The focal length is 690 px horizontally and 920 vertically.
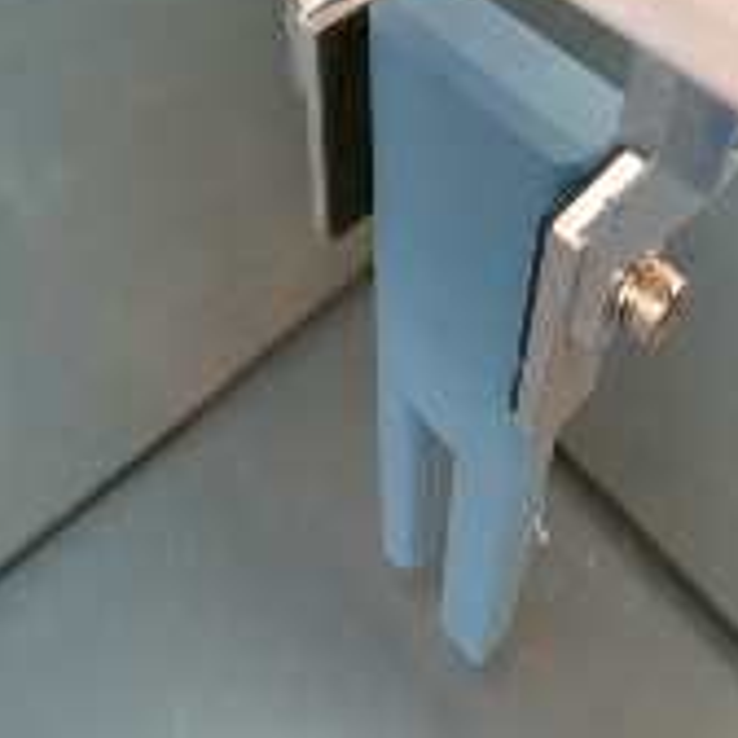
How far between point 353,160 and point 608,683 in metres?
0.188

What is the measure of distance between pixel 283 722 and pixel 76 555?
0.358ft

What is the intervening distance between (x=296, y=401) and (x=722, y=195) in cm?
19.5

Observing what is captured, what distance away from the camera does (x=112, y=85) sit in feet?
1.001

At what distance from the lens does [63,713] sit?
0.263 m

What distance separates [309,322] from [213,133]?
0.265 feet

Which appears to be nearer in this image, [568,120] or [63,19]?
[568,120]

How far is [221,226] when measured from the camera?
1.071ft

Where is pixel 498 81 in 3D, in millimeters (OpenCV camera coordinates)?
(24, -39, 127)

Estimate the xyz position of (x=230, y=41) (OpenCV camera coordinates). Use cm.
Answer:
(-6.3, -11.2, 32.7)

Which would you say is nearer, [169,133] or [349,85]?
[349,85]

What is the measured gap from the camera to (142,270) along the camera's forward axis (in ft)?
1.022

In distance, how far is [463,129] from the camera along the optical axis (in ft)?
0.438

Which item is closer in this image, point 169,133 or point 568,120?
point 568,120

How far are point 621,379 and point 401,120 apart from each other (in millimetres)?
177

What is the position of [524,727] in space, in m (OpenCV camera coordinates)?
(0.059, 0.101, 0.250)

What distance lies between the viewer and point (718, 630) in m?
0.262

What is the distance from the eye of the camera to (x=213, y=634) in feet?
0.903

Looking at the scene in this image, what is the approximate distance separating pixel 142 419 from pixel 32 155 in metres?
0.093

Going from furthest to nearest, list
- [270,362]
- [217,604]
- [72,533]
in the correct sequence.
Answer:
[270,362] > [72,533] > [217,604]

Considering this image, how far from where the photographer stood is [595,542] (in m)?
0.285

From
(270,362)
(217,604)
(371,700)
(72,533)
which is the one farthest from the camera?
(270,362)

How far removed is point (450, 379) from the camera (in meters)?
0.177
